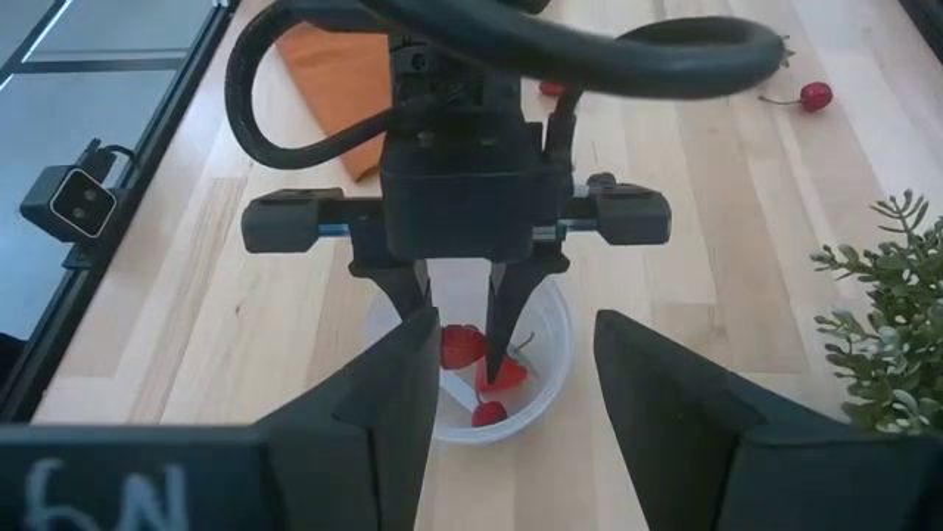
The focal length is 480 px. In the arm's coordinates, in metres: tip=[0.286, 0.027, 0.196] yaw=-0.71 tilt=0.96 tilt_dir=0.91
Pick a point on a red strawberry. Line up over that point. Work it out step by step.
Red strawberry: pixel (463, 339)
Where the gripper would land: (516, 494)
Offset right in the picture: about -0.024 m
Offset up in the picture: about 0.061 m
Picture right, in the arm's axes = (cos(yaw), sin(yaw)) = (cos(-0.71), sin(-0.71)) = (0.758, -0.652)
Picture up, in the arm's axes = (-sin(yaw), cos(yaw)) = (0.652, 0.758)
Move = offset right * picture right + offset up * picture up = -0.024 * (0.758, -0.652) + 0.061 * (0.652, 0.758) = (0.022, 0.062) m
New position = tip + move = (0.286, 0.027) + (0.022, 0.062) = (0.308, 0.089) m
Distance to move = sqrt(0.022^2 + 0.062^2) = 0.066 m
Lined up to begin with (within 0.02 m)? 0.066 >= 0.02, so no
